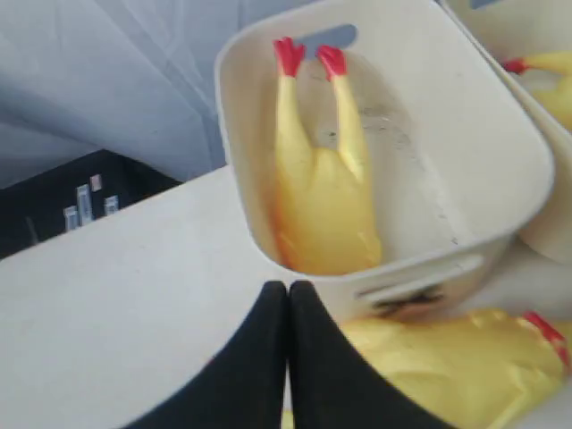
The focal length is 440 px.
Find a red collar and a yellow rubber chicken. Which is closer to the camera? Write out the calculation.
Red collar: pixel (557, 340), depth: about 27.2 cm
Yellow rubber chicken: pixel (326, 232), depth: about 33.7 cm
Compare the depths: 27.2 < 33.7
Answer: red collar
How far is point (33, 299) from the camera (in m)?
0.425
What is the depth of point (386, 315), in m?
0.308
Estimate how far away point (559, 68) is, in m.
0.385
